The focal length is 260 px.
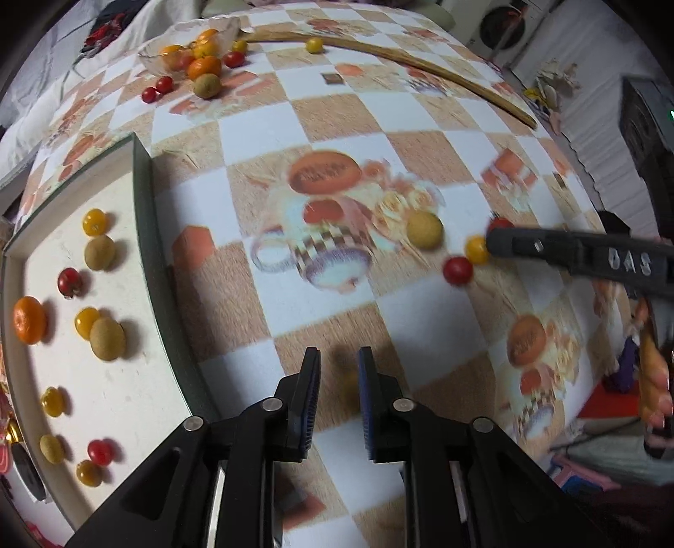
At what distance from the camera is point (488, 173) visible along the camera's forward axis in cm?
20.2

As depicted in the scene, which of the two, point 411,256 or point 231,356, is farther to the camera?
point 411,256

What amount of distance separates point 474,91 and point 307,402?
0.39 meters

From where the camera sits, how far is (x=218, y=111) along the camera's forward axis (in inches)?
6.91

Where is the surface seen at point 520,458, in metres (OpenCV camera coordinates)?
(0.049, 0.046, 0.046)

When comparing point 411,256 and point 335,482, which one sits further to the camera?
point 411,256

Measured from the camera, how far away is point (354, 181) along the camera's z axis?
0.574 feet

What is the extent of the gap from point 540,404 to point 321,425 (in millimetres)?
177

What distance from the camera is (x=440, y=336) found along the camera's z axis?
15.8cm

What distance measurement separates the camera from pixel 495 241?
134 mm

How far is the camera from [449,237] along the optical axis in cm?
17.6

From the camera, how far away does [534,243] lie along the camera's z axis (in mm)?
108

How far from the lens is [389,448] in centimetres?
6.4

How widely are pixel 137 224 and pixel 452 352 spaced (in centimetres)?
20.9

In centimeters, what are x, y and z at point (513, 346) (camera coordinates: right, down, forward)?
(13.4, 4.5, 16.5)

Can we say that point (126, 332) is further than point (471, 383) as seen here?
No

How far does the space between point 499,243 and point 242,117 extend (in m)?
0.22

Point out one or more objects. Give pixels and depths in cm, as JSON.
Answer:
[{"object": "tray", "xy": [143, 219], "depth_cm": 12.2}]
